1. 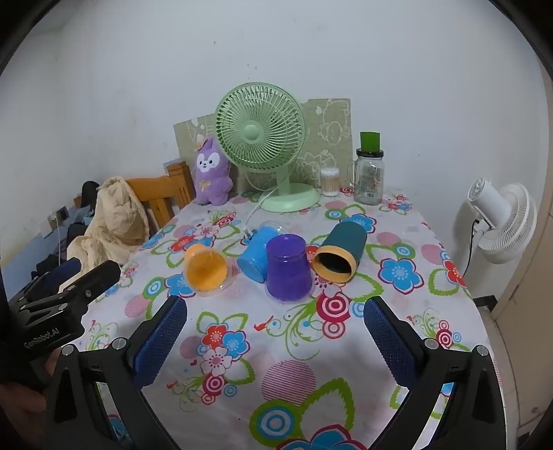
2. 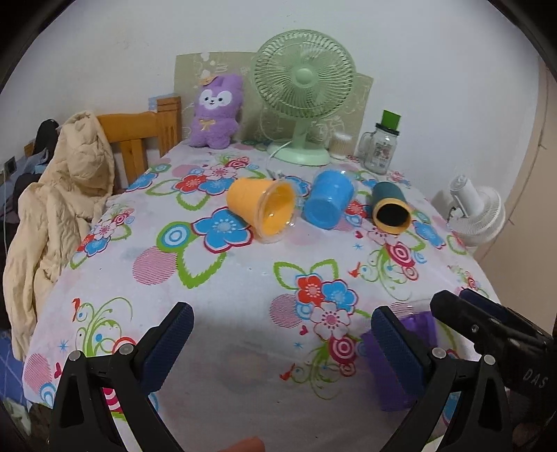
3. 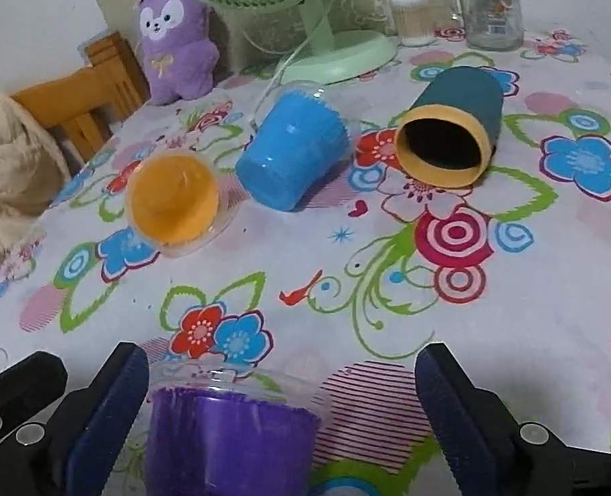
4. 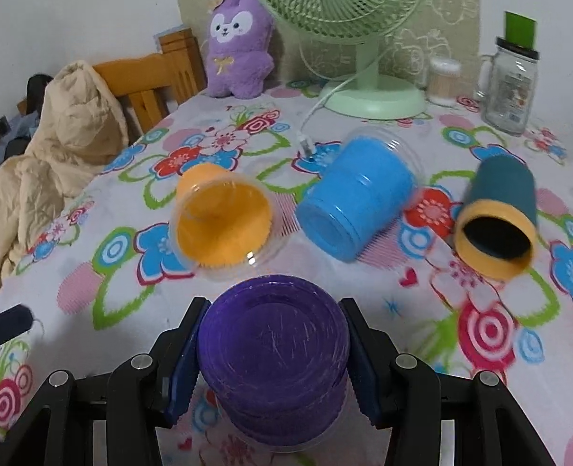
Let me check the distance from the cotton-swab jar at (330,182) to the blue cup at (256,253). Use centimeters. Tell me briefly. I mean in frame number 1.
approx 36.3 cm
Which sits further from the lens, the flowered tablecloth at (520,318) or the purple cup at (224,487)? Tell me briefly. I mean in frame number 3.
It's the flowered tablecloth.
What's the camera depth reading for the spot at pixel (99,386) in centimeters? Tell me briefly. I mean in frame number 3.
Its depth is about 8.8 cm.
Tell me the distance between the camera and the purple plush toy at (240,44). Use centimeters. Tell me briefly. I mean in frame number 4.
About 41.6 cm from the camera.
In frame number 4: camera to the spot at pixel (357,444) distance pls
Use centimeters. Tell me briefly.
About 12.3 cm from the camera.
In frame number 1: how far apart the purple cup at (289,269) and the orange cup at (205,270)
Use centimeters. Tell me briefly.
approx 15.5 cm
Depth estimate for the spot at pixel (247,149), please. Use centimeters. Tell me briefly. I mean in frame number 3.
The spot at pixel (247,149) sits about 29.0 cm away.
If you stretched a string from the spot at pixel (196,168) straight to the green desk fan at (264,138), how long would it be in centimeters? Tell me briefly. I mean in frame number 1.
Somewhere around 32.0 cm.
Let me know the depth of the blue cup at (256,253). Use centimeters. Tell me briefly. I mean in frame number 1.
About 31.7 cm.
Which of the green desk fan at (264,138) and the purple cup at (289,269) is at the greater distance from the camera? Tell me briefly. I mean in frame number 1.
That's the green desk fan.
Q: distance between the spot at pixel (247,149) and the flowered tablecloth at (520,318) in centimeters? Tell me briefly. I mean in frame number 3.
It's about 21.0 cm.
